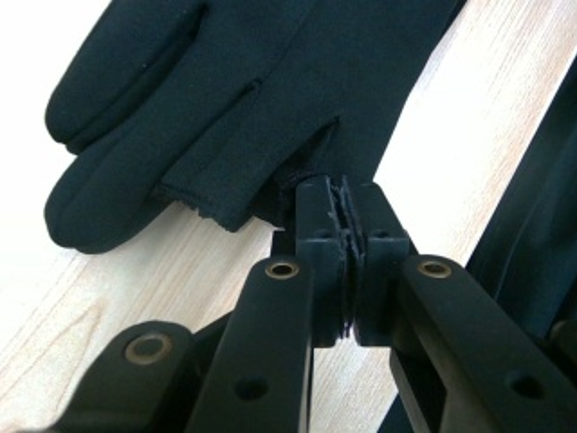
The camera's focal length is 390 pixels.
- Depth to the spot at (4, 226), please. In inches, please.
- 5.6 in
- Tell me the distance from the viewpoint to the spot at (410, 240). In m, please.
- 0.082 m
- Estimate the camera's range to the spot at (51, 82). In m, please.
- 0.145 m
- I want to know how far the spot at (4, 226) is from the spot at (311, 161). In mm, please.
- 110 mm
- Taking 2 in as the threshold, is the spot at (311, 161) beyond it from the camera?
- Yes
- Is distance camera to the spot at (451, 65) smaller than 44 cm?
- Yes
